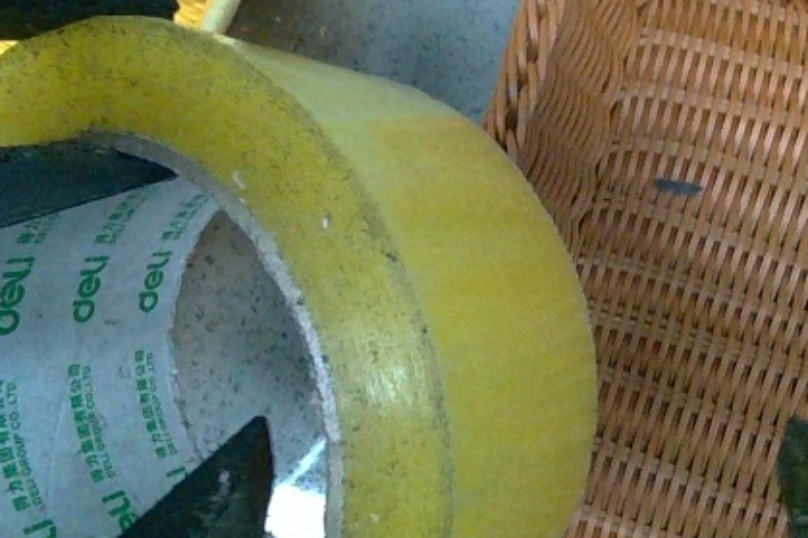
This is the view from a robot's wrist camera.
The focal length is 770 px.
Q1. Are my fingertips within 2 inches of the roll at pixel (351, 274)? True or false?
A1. True

